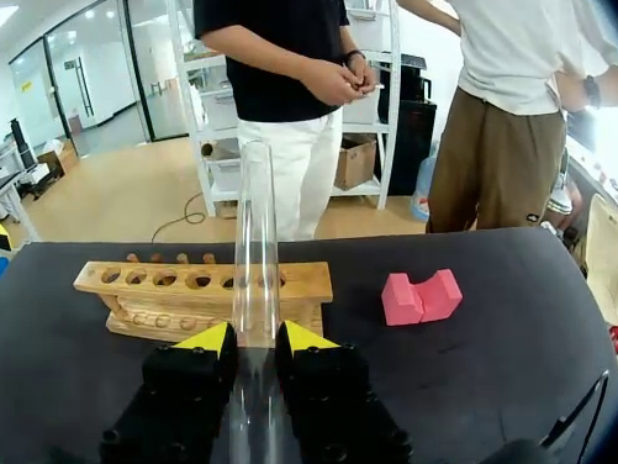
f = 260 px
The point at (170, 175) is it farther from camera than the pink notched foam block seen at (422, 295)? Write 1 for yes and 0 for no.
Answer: 1
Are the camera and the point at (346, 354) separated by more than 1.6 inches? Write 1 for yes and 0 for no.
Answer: 1
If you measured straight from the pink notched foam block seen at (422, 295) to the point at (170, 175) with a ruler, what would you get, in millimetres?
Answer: 2385 millimetres or so.
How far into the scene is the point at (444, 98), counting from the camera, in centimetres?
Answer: The depth is 166.0 centimetres.
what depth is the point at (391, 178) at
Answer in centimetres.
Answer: Its depth is about 177.1 centimetres.
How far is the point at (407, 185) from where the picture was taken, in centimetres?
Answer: It's about 181.5 centimetres away.
